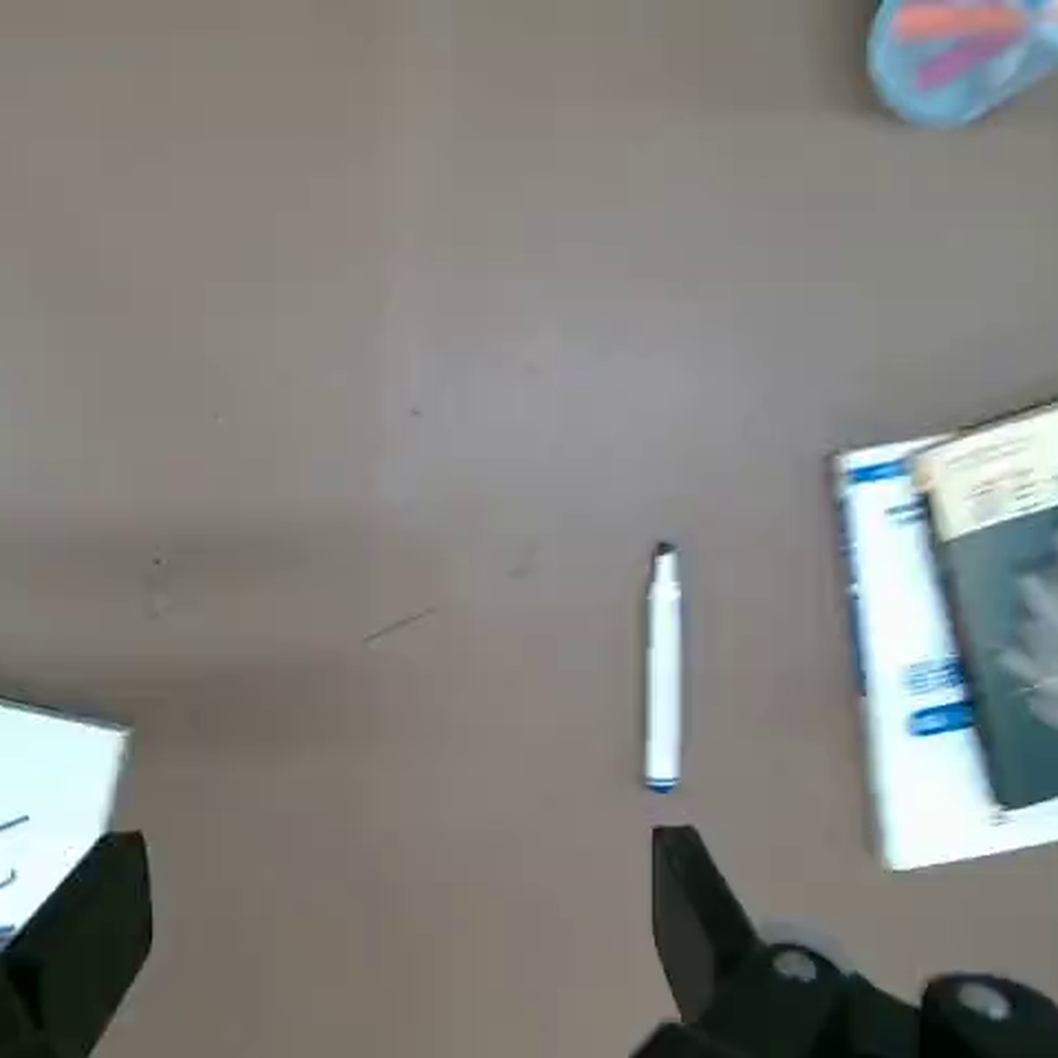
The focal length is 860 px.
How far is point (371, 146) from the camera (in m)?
0.438
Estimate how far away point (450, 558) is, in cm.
45.7
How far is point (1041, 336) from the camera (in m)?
0.472
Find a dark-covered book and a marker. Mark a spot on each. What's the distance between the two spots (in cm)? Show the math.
Dark-covered book: at (1041, 501), depth: about 44.9 cm
Marker: at (664, 589), depth: about 46.2 cm
Gap across the image: about 20.4 cm
Depth gap = 46.2 - 44.9 = 1.3 cm
Straight-line distance = sqrt(gap across the image^2 + depth gap^2) = sqrt(20.4^2 + 1.3^2) = 20.4 cm
